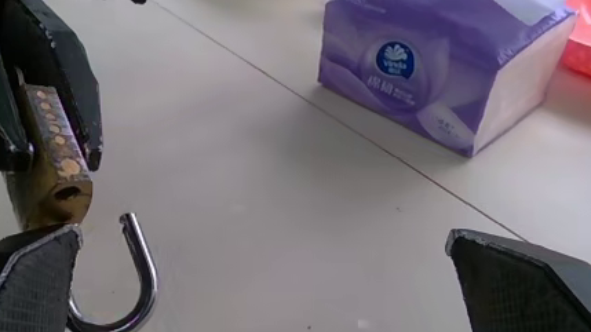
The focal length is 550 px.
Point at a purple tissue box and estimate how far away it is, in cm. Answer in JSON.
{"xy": [427, 54], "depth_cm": 30.5}
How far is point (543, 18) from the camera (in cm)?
28.5
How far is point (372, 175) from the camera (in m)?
0.321
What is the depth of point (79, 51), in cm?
15.1
